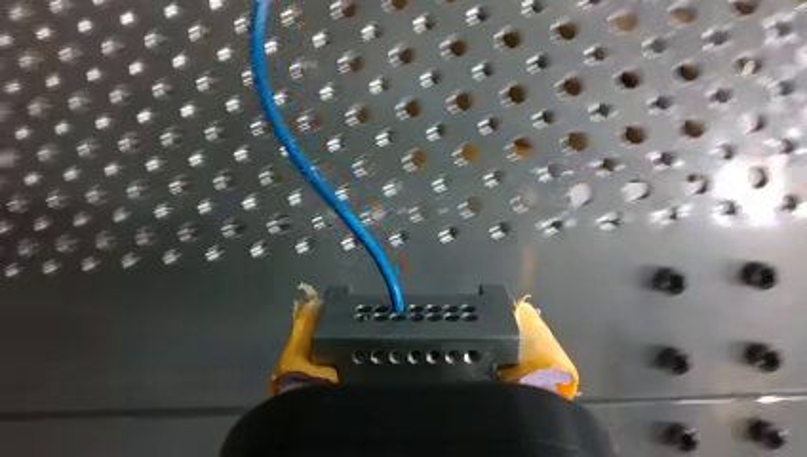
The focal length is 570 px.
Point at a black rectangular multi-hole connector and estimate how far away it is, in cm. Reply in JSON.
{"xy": [446, 341], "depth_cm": 11.0}
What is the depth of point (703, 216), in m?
0.207
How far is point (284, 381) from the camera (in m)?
0.112
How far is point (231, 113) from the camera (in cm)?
23.3
